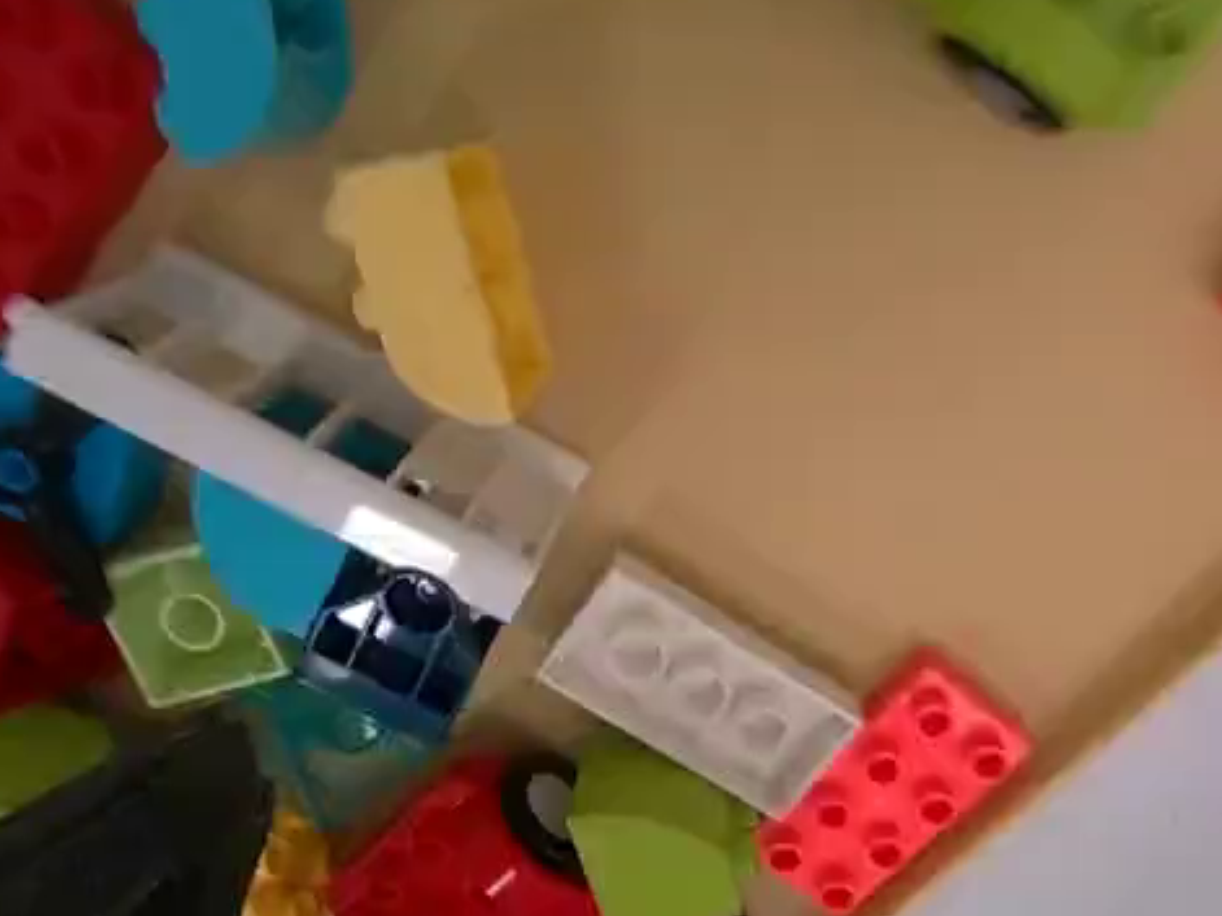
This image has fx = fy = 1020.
Tell me which of the white block @ (x=701, y=681) and the pale yellow curved block @ (x=447, y=278) is more distant from the lens.
Options: the white block | the pale yellow curved block
=> the white block
What width must the gripper clear to close on the pale yellow curved block @ (x=447, y=278)?
Options: 6 centimetres | 3 centimetres | 10 centimetres
=> 3 centimetres
Work out how long the pale yellow curved block @ (x=447, y=278) is.
Options: 5 centimetres | 1 centimetre | 3 centimetres | 2 centimetres
=> 5 centimetres
